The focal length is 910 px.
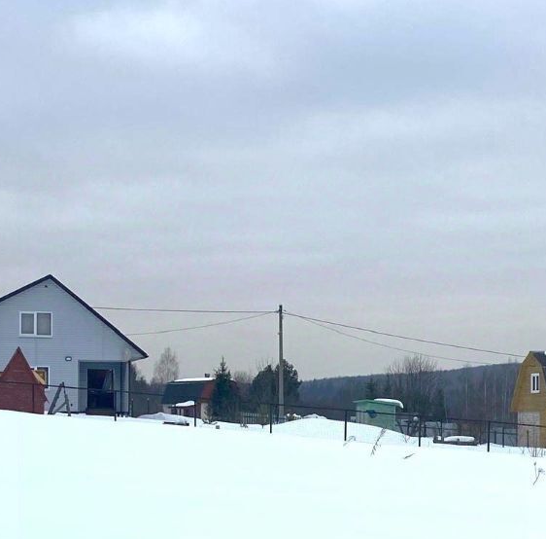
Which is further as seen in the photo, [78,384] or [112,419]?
[78,384]

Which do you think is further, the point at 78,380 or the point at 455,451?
the point at 78,380

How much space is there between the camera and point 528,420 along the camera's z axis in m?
51.3

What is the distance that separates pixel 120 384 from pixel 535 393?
22.8m

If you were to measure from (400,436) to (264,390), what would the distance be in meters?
37.7

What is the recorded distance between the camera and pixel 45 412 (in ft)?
123

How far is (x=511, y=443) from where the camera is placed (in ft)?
170

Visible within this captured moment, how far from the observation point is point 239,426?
36.2 m

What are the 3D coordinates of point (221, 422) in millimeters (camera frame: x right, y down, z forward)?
(-2423, 7126, 42143)

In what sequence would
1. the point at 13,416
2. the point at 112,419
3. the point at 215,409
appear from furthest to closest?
the point at 215,409 → the point at 112,419 → the point at 13,416

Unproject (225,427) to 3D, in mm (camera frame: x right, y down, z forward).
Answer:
(-1854, 6207, 35575)

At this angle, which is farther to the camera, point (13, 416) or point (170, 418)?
point (170, 418)

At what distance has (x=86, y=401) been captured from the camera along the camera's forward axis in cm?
4454

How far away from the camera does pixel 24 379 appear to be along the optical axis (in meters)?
31.3

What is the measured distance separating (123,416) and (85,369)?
5.35 meters

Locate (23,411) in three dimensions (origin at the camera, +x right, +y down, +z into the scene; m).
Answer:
(-8.62, 4.88, 31.29)

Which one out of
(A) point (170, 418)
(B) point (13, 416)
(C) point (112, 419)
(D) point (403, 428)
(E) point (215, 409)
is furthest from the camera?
(E) point (215, 409)

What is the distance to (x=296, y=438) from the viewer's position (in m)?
25.1

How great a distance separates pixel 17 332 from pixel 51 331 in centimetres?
157

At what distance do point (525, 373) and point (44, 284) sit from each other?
89.8ft

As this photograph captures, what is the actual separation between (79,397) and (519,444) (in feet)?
74.8

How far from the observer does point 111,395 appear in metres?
45.2

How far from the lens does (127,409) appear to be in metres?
44.9
